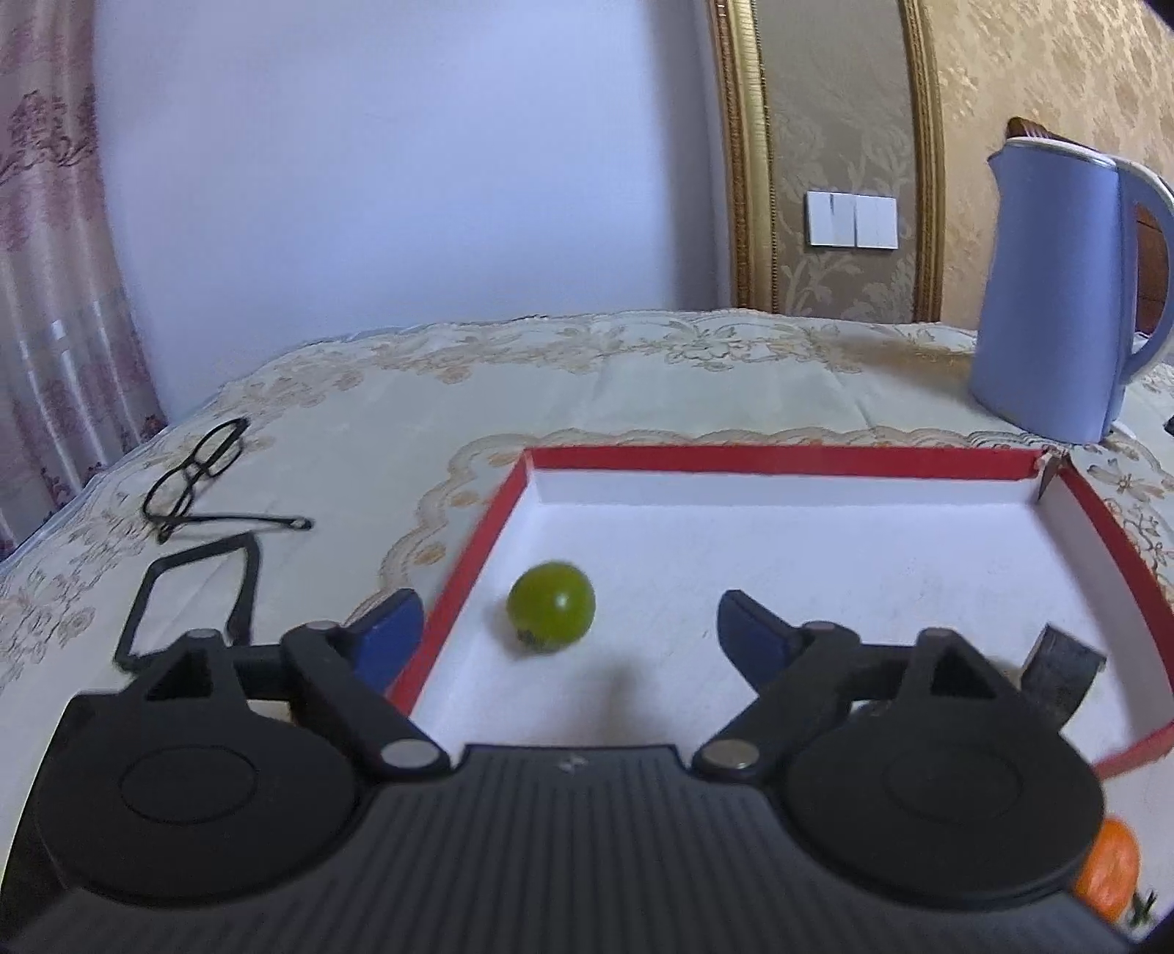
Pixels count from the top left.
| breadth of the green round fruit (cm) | 4 |
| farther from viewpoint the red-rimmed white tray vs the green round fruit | red-rimmed white tray |
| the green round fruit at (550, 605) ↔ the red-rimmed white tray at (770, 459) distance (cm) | 14 |
